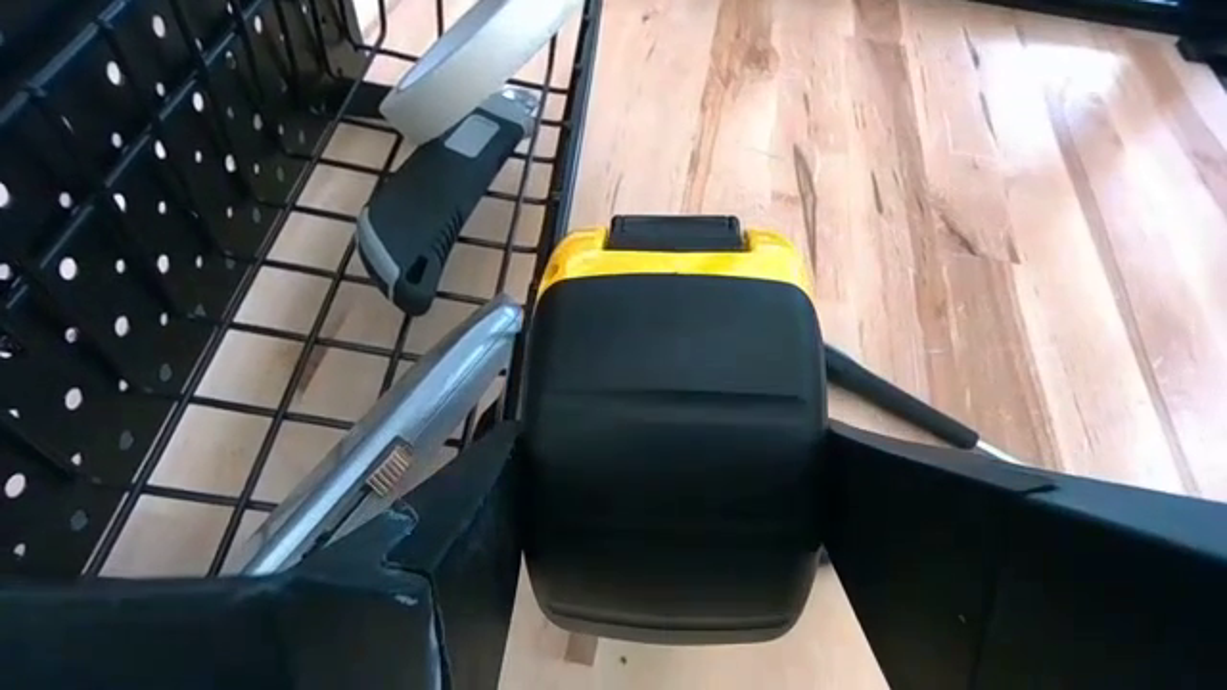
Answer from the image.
> Please work out how wide the tape measure at (675, 384) is. Answer in mm.
Roughly 45 millimetres.
> Depth to the tape measure at (675, 384), please. Answer in mm.
Roughly 94 millimetres.
> Give me the longest visible dimension of the tape measure at (675, 384). Answer in mm.
Roughly 75 millimetres.
> Tell me how far it is between the tape measure at (675, 384) and the white tape roll at (505, 29). Answer in mm.
Roughly 161 millimetres.
